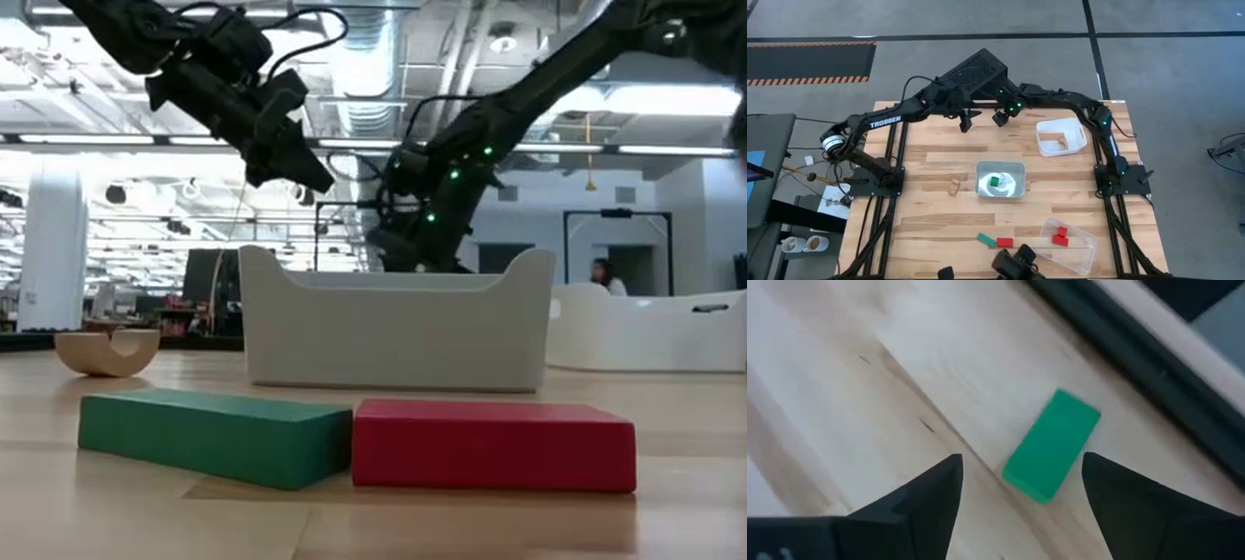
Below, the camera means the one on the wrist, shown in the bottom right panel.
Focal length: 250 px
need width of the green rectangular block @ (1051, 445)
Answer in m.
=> Probably around 0.028 m.
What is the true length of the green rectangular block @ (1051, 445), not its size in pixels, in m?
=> I'd guess 0.060 m.
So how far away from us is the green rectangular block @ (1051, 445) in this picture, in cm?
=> Approximately 13.5 cm.
